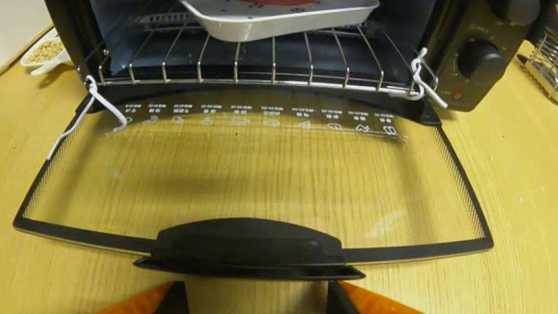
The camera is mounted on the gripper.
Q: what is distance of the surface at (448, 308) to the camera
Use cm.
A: 14.6 cm
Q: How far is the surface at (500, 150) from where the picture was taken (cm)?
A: 23.8 cm
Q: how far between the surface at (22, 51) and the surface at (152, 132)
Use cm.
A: 30.1 cm
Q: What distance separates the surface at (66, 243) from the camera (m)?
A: 0.156 m
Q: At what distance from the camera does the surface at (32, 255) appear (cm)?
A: 14.5 cm
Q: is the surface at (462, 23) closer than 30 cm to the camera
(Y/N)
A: Y
